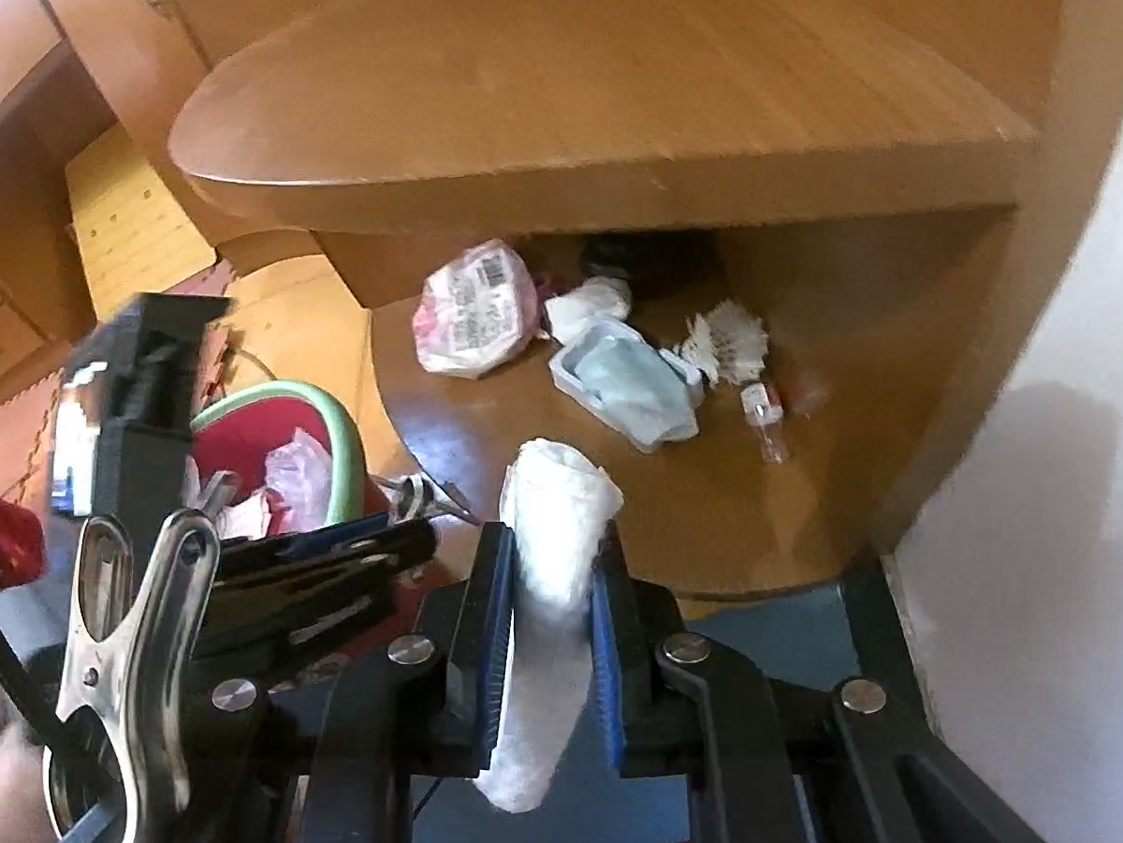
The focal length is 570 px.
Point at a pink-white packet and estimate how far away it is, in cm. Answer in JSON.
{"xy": [473, 308], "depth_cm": 56.0}
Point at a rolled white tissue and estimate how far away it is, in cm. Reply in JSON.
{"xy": [558, 586], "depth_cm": 10.8}
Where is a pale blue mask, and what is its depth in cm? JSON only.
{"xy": [633, 388], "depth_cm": 43.4}
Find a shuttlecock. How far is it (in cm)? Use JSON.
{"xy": [731, 336], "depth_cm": 42.2}
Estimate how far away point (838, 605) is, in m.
0.438
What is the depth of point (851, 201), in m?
0.116
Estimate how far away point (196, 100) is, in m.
0.326
